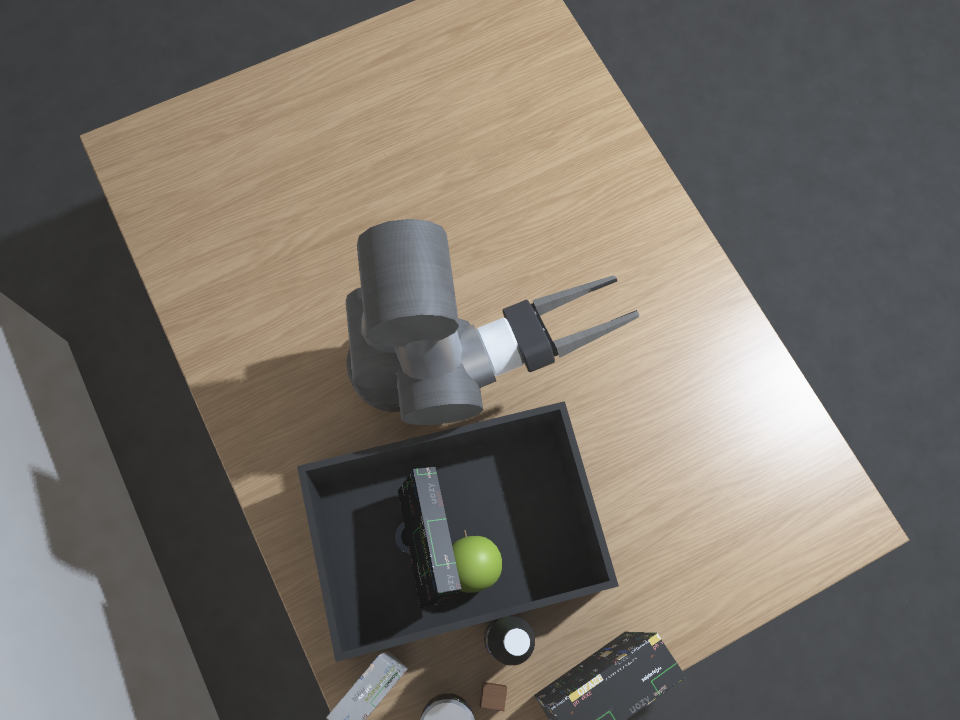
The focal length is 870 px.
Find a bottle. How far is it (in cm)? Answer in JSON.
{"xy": [510, 640], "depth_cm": 101.3}
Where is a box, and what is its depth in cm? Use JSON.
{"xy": [369, 689], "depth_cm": 103.8}
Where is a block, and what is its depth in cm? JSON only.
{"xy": [493, 696], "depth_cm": 117.3}
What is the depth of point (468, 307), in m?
1.380
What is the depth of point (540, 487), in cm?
129.6
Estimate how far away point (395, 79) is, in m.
1.499
